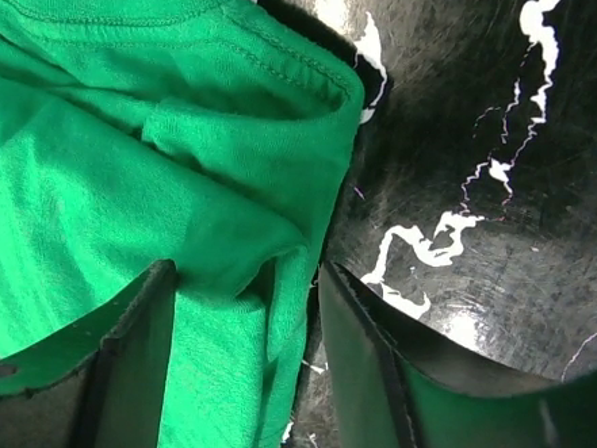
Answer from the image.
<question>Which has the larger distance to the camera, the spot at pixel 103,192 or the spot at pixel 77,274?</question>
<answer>The spot at pixel 77,274 is further.</answer>
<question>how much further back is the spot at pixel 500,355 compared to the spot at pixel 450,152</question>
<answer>Roughly 2.7 centimeters farther from the camera.</answer>
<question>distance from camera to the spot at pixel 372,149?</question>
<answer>The spot at pixel 372,149 sits about 15.0 centimeters away.</answer>
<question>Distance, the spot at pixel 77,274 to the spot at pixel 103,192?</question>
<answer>Close to 5.5 centimeters.</answer>
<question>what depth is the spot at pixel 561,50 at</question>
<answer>It's 11.8 centimeters away.</answer>
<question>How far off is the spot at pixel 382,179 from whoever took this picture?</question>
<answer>The depth is 15.4 centimeters.</answer>
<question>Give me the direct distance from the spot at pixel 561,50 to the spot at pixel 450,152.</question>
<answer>Straight line: 3.5 centimeters.</answer>
